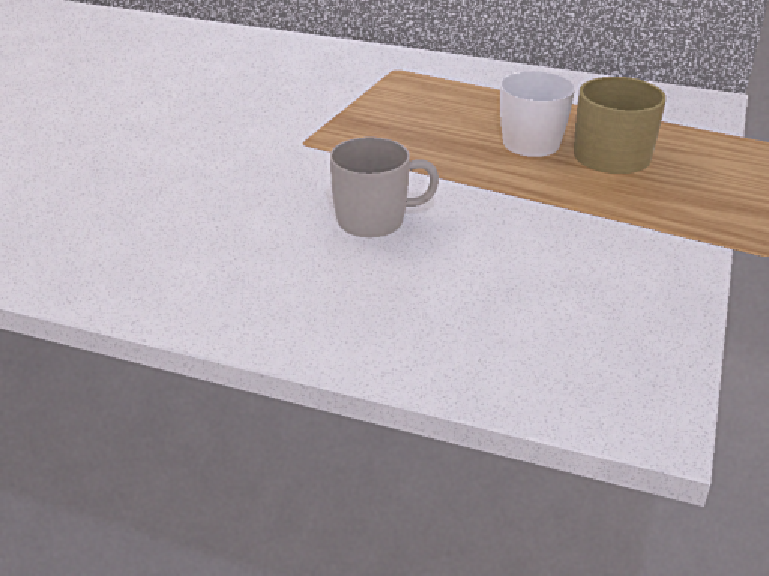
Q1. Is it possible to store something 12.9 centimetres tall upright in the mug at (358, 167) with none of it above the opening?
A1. nope

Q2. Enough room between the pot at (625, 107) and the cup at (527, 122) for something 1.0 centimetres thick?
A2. nope

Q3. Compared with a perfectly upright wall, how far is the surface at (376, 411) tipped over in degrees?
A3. 0 degrees

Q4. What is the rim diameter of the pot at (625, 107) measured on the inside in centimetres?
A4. 9.4 centimetres

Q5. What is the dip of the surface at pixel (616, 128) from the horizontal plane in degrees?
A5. 89 degrees

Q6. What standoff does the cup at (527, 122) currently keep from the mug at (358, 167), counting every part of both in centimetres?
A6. 17.3 centimetres

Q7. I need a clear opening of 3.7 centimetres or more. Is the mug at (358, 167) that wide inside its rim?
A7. yep

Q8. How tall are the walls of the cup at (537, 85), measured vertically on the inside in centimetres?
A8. 7.4 centimetres

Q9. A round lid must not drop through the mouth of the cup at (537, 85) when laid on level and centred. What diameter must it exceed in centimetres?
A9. 8.8 centimetres

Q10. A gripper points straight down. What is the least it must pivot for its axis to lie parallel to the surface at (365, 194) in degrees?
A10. 1 degree

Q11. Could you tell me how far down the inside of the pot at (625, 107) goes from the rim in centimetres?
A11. 8.0 centimetres

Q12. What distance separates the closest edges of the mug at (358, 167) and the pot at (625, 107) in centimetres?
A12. 21.7 centimetres

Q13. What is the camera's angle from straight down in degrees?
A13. 54 degrees

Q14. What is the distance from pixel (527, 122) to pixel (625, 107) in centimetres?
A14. 13.9 centimetres

